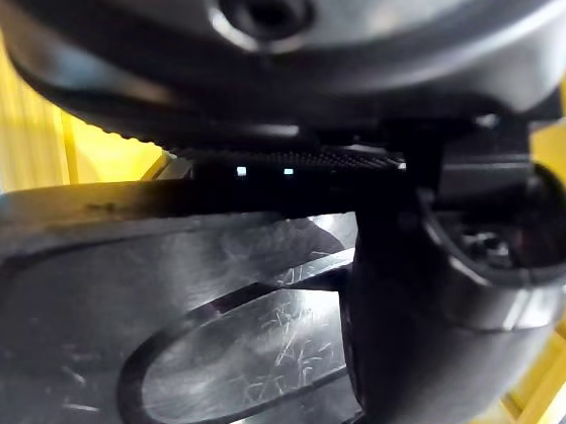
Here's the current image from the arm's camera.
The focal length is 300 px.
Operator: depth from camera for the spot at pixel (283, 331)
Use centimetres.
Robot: Roughly 9.8 centimetres.
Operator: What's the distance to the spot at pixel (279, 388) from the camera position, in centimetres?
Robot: Roughly 10.5 centimetres.
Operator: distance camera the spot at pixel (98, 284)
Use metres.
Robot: Roughly 0.073 metres.
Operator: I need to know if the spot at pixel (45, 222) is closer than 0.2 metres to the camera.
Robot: Yes.
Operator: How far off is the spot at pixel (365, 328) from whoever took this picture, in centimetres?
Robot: Roughly 8.1 centimetres.
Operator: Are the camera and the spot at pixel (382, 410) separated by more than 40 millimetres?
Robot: Yes.
